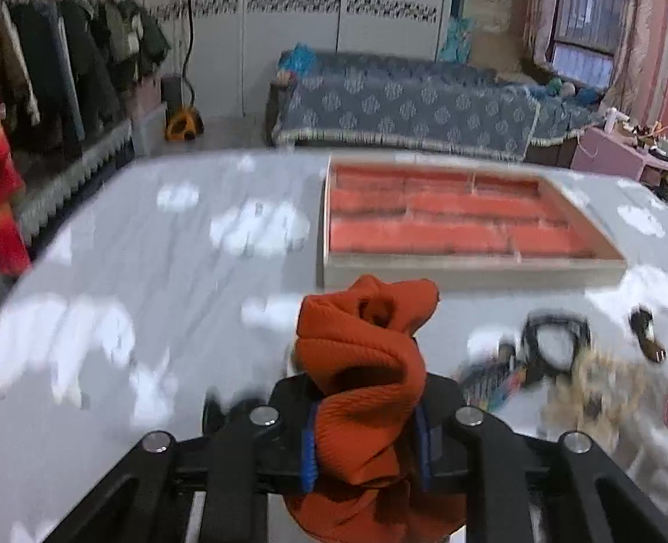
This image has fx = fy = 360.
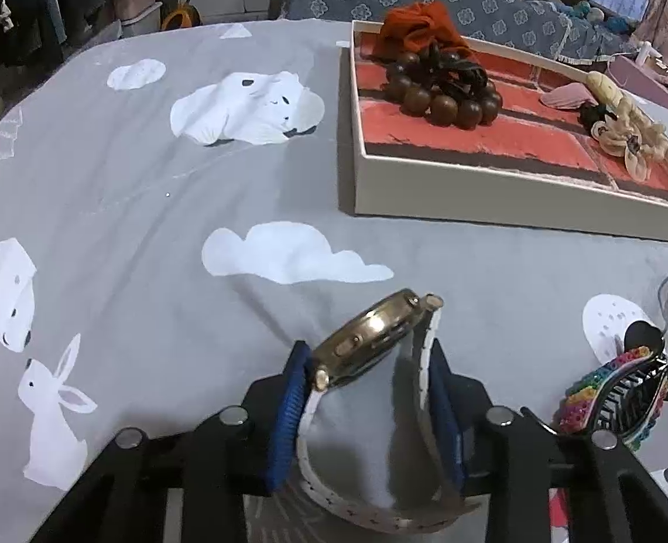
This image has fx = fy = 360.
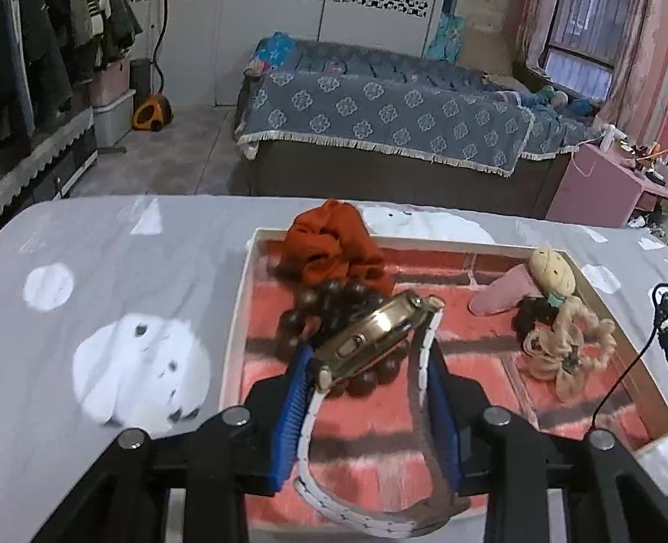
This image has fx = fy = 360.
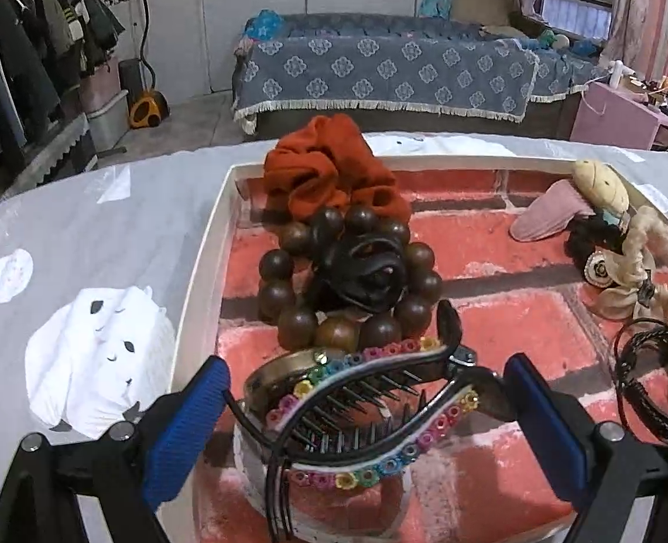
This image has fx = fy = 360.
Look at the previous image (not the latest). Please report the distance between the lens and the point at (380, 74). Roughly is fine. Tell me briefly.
The depth is 236 cm.

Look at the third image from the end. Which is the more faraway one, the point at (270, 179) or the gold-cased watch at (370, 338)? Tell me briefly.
That's the point at (270, 179).

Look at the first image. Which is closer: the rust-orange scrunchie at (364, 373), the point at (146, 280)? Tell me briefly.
The rust-orange scrunchie at (364, 373) is closer.

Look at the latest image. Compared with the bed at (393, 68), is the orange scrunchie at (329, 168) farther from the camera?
No

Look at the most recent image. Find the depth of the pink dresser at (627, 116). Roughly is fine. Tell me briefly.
That's 117 cm.

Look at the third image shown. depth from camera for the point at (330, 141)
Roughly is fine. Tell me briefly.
Looks like 143 cm.

